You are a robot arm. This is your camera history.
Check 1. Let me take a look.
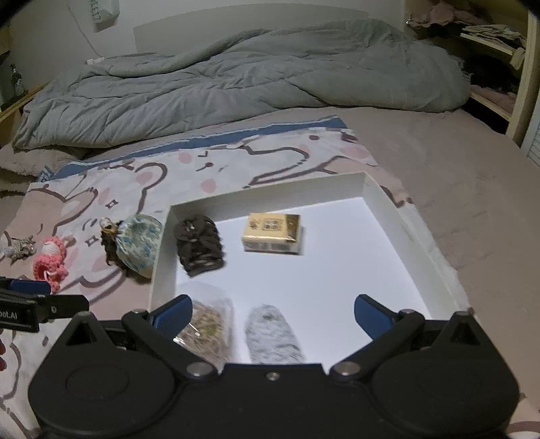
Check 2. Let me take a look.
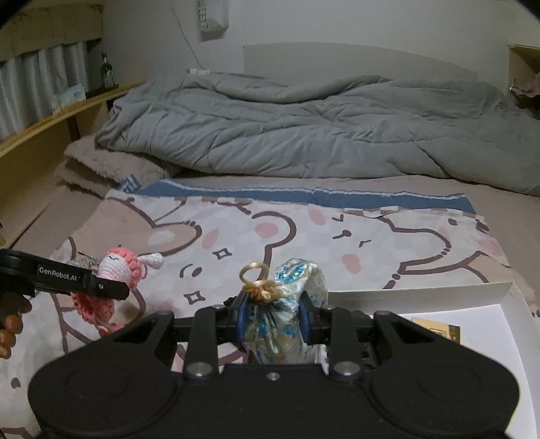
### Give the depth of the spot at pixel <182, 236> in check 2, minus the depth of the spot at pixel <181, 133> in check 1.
-19.7 cm

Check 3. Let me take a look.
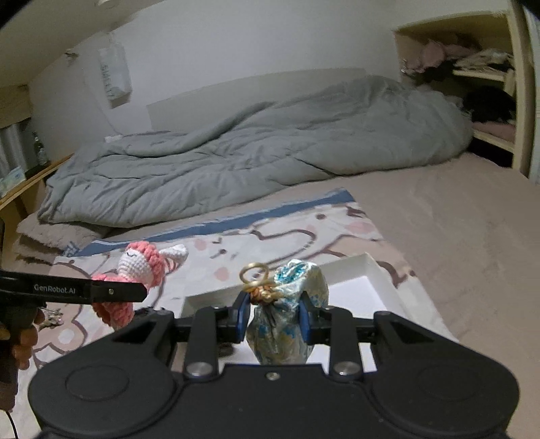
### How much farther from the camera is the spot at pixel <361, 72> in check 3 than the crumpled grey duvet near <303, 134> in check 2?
41.5 cm

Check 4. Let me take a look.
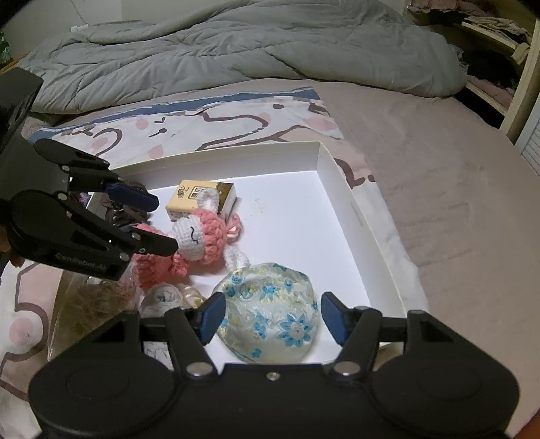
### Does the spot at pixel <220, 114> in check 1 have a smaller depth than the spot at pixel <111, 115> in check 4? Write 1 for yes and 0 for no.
0

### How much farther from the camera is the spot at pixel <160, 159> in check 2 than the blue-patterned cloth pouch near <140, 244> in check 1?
43.4 cm

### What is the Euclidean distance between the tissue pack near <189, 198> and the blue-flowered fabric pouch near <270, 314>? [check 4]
Roughly 17.1 cm

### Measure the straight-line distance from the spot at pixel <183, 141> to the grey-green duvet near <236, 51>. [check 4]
Roughly 41.4 cm

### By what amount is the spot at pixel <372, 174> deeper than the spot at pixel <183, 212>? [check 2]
Roughly 10.9 cm

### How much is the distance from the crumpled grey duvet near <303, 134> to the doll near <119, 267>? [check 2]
Roughly 61.1 cm

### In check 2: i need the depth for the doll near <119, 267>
Roughly 22.1 cm

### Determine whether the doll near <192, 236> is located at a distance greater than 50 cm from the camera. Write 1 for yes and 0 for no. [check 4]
0

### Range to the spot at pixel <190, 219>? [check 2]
Roughly 52.3 cm

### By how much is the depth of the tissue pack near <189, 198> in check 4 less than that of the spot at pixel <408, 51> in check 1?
44.8 cm

